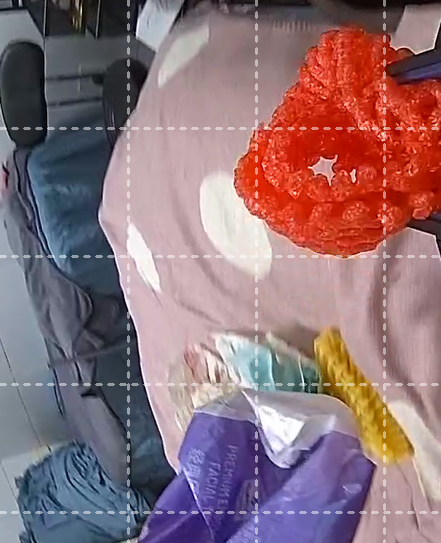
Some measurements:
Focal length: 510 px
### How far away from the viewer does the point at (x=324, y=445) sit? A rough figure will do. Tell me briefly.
The point at (x=324, y=445) lies at roughly 17 cm from the camera.

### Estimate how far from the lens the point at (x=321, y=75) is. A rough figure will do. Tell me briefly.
The point at (x=321, y=75) sits 12 cm from the camera.

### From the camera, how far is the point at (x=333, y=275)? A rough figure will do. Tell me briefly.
Relative to the camera, the point at (x=333, y=275) sits at a depth of 26 cm.

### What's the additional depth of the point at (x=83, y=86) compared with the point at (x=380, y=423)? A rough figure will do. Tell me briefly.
Measured from the camera, the point at (x=83, y=86) sits behind the point at (x=380, y=423) by 105 cm.

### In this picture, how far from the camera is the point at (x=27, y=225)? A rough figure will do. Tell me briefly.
The estimated depth of the point at (x=27, y=225) from the camera is 122 cm.

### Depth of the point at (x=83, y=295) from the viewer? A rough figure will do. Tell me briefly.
Along the camera's viewing axis, the point at (x=83, y=295) is 109 cm out.

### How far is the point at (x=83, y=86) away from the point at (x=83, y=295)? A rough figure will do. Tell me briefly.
From the point at (x=83, y=86) to the point at (x=83, y=295) it is 63 cm.

